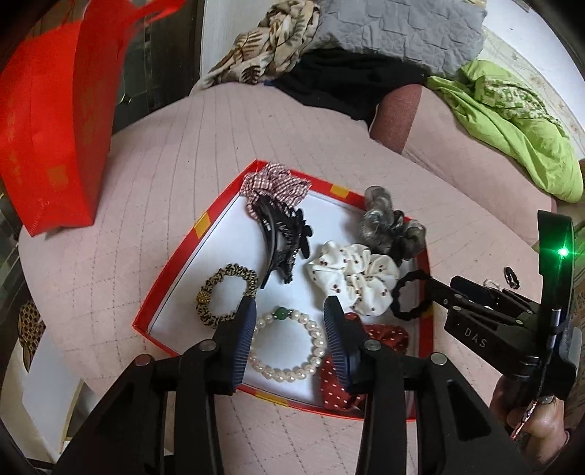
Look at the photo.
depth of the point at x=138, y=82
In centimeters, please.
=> 56.6 centimeters
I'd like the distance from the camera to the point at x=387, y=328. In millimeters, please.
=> 180 millimeters
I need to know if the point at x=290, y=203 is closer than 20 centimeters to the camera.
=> no
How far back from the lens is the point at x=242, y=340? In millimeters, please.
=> 84 millimeters
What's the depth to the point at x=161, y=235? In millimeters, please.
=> 230 millimeters
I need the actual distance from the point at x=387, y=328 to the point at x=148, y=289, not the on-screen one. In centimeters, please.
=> 23.1 centimeters
